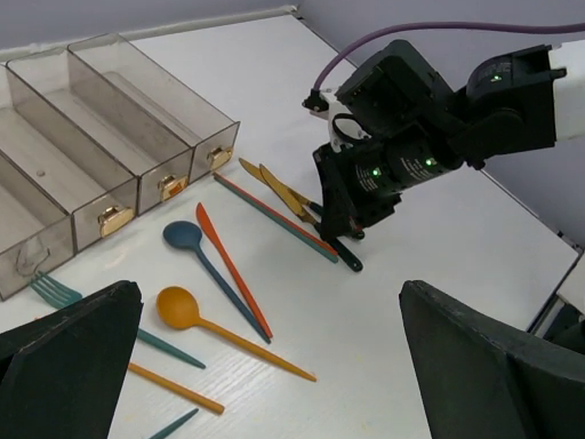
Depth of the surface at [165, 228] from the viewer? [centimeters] Maybe 49.0 cm.
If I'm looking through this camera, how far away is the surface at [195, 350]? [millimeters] The depth is 416 mm.
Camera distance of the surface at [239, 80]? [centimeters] 71.6 cm or so.
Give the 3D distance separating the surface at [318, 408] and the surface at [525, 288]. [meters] Roughly 0.362 m.
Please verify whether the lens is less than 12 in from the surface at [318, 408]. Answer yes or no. no
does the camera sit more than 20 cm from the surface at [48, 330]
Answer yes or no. no
